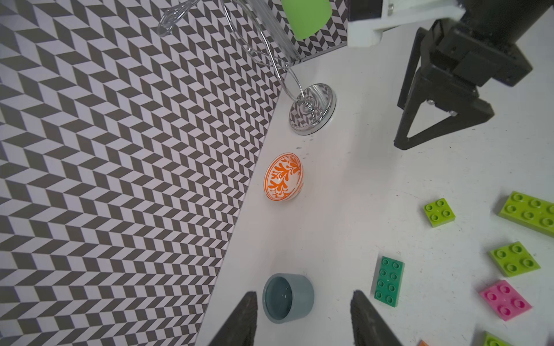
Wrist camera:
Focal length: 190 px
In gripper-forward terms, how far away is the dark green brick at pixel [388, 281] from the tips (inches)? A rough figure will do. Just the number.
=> 6
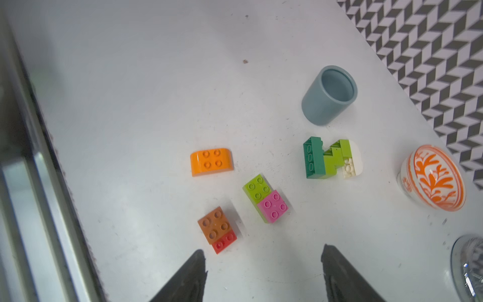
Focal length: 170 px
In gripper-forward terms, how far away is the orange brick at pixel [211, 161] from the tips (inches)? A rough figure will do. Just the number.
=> 6
